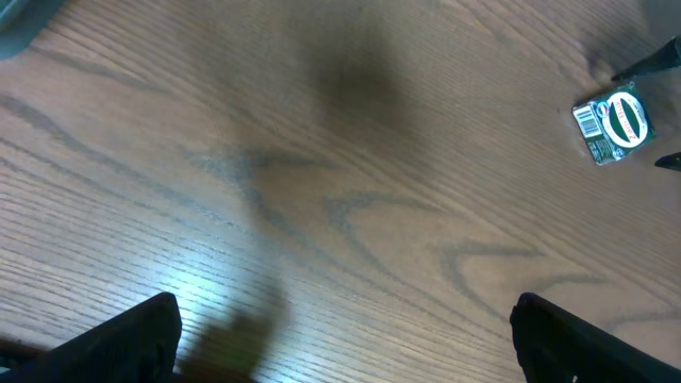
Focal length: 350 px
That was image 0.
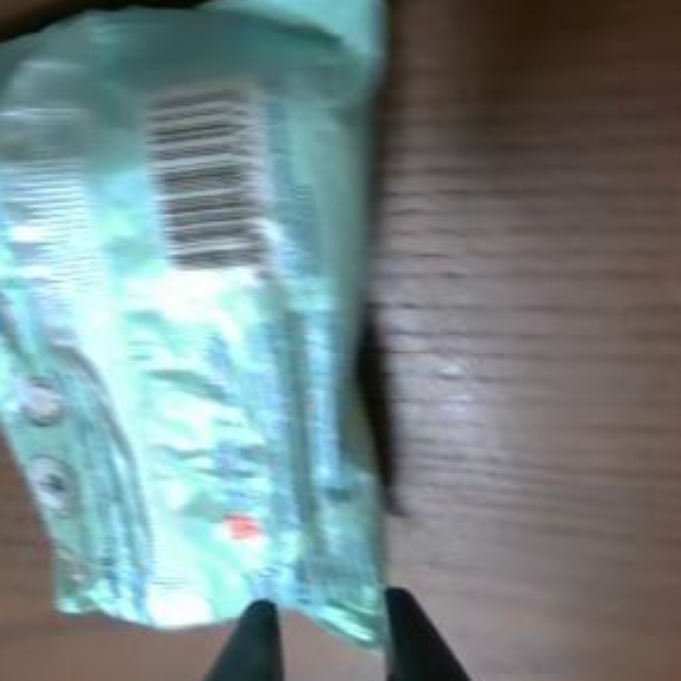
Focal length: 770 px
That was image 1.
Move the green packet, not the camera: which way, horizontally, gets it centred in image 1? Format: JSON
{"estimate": "right"}
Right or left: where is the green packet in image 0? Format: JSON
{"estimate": "right"}
